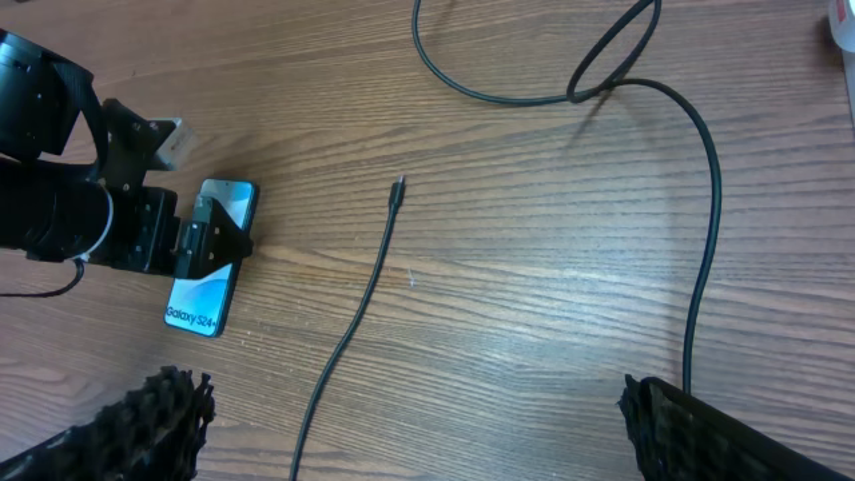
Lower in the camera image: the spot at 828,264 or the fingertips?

The fingertips.

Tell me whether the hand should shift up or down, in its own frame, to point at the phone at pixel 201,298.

Down.

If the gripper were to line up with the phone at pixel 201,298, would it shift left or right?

Left.

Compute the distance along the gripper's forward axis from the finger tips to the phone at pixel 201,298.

Around 11.4 in.

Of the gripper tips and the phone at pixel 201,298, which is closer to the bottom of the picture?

The gripper tips.

